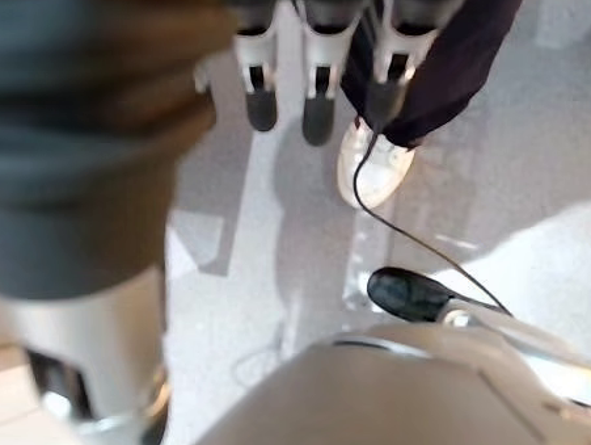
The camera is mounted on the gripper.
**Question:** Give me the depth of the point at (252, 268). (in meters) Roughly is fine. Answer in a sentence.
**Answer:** The point at (252, 268) has a depth from the camera of 0.66 meters.

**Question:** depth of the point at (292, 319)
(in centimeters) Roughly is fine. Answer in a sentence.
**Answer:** In camera coordinates, the point at (292, 319) has a depth of 64 centimeters.

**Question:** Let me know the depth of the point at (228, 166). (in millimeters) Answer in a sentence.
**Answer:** The point at (228, 166) appears at a camera distance of 687 millimeters.

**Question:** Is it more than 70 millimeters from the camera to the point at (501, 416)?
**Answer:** yes

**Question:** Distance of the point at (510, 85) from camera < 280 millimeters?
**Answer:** no

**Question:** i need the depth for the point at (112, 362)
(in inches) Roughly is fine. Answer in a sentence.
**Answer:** The distance between the lens and the point at (112, 362) is 3 inches.

